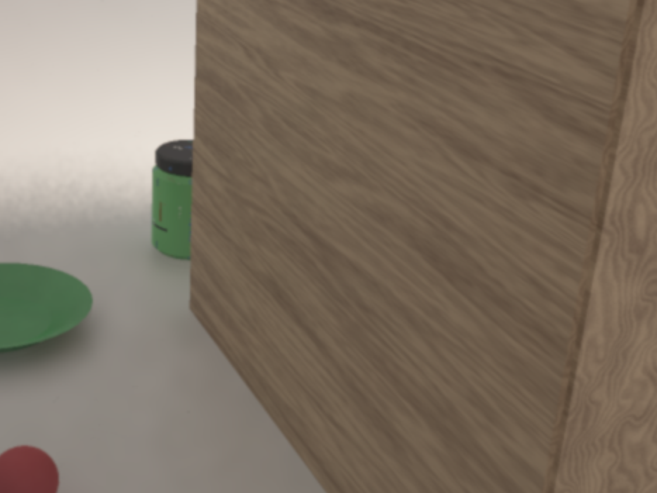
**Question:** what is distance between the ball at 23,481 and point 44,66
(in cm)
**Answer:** 105.5 cm

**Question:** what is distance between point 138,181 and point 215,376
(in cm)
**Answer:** 42.1 cm

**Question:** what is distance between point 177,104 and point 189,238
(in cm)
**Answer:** 49.8 cm

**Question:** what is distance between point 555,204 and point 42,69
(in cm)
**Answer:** 125.0 cm

